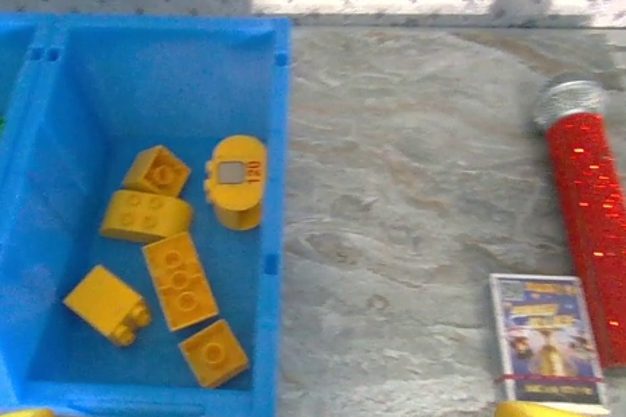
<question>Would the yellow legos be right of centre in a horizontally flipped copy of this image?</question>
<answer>yes</answer>
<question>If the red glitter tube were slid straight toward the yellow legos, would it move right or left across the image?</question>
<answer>left</answer>
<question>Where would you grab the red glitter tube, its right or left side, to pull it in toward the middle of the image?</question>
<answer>left</answer>
